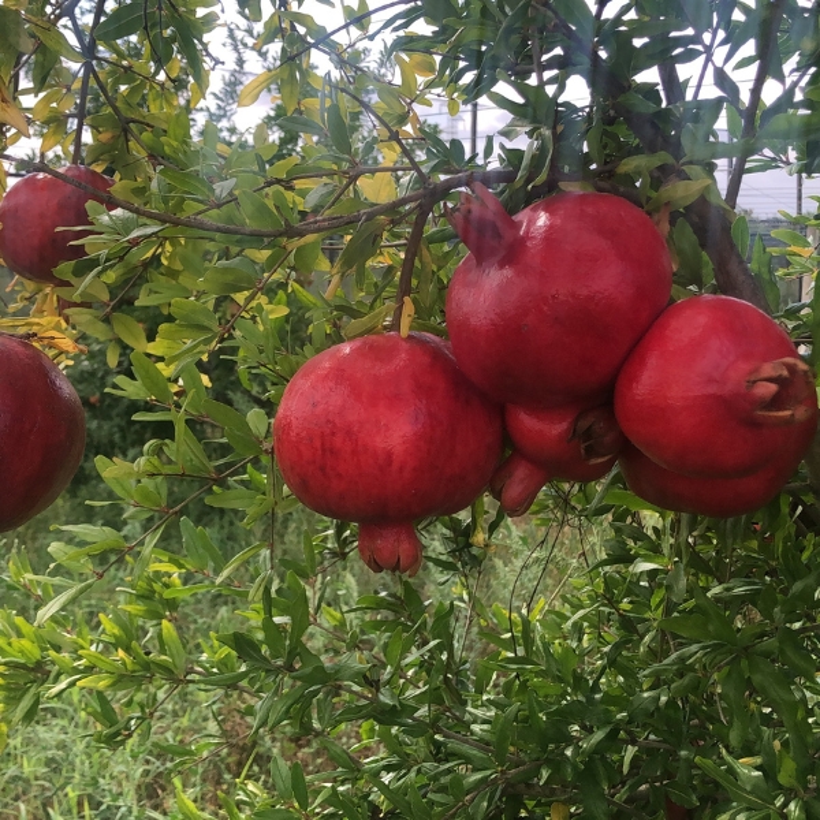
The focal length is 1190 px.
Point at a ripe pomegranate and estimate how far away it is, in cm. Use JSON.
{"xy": [386, 440], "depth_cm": 50.0}
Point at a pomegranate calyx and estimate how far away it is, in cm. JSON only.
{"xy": [483, 224], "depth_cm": 49.2}
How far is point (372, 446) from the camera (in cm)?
50.0
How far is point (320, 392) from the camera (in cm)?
51.4
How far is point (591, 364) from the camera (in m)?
0.485
